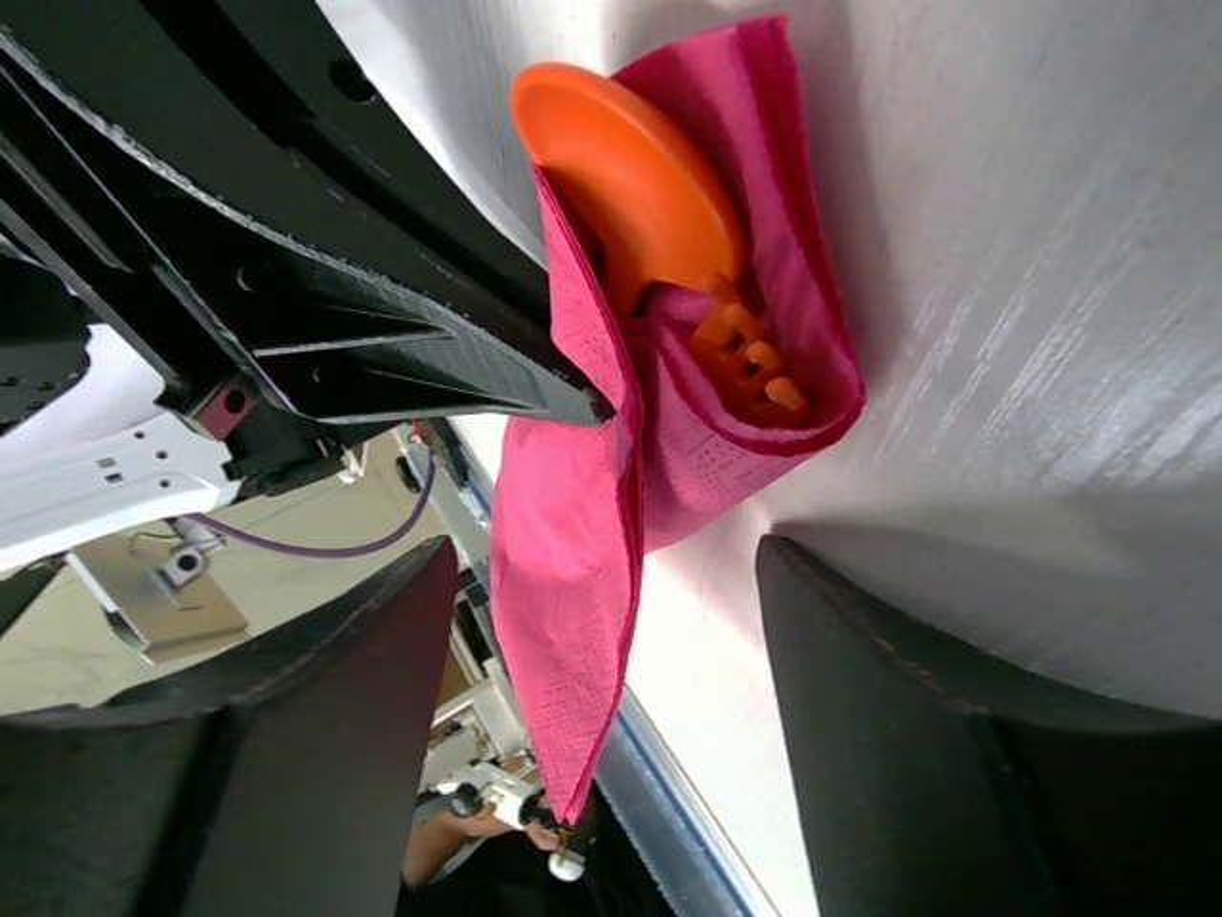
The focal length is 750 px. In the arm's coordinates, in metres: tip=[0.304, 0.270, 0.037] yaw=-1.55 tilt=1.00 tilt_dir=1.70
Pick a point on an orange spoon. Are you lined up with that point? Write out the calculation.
Orange spoon: at (617, 161)
Spot straight below the gripper: (625, 545)
Error right in the image ≈ -0.021 m
Error up in the image ≈ 0.070 m
Image right, in the arm's axes = (cos(yaw), sin(yaw)) = (cos(-1.55), sin(-1.55)) = (0.021, -1.000)
Image up, in the arm's axes = (-sin(yaw), cos(yaw)) = (1.000, 0.021)
Move = error right * image right + error up * image up = -0.021 * (0.021, -1.000) + 0.070 * (1.000, 0.021) = (0.070, 0.022) m
New position = tip + move = (0.304, 0.270) + (0.070, 0.022) = (0.374, 0.292) m
Length of the move = sqrt(0.070^2 + 0.022^2) = 0.073 m
Lined up (within 0.02 m)? 0.073 >= 0.02, so no
